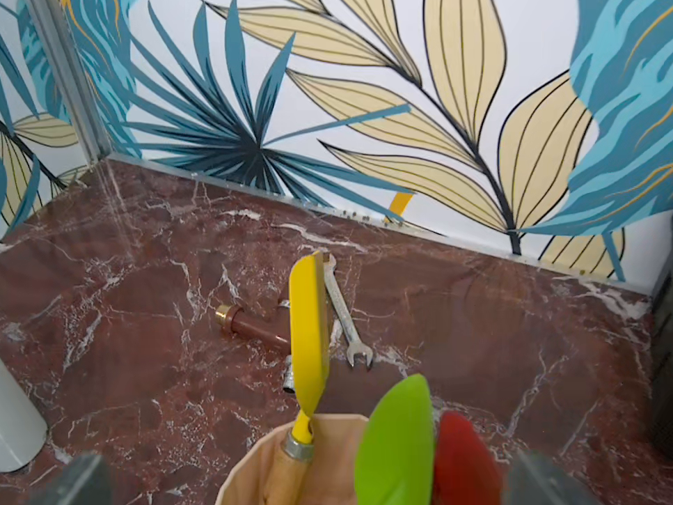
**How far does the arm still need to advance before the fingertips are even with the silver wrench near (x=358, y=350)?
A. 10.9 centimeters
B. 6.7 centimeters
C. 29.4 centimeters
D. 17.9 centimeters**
C

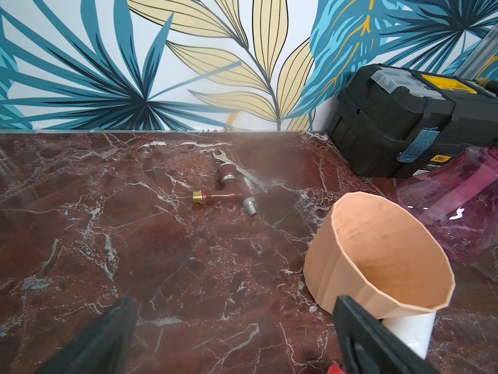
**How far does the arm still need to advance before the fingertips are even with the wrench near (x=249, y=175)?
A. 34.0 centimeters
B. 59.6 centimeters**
A

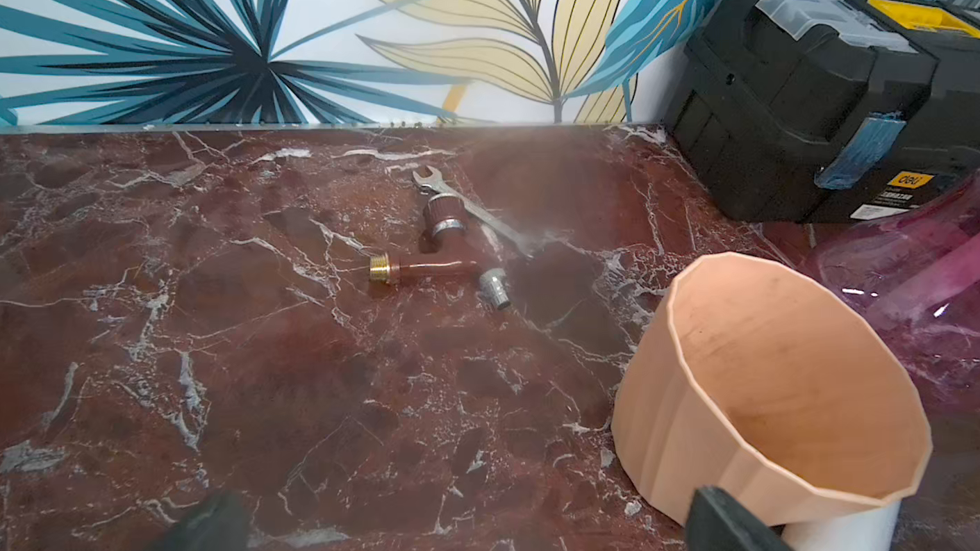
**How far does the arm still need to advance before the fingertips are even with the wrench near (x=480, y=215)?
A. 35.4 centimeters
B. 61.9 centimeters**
A

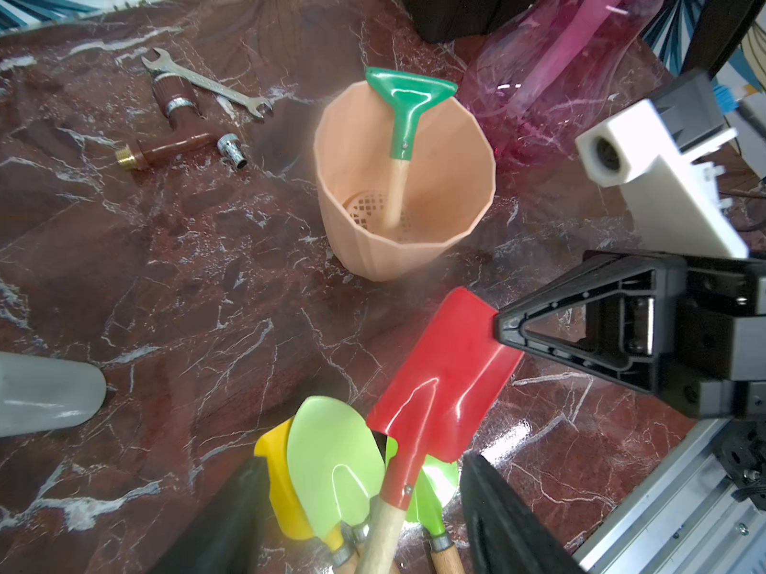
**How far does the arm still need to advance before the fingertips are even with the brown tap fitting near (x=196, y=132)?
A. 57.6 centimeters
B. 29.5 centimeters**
B

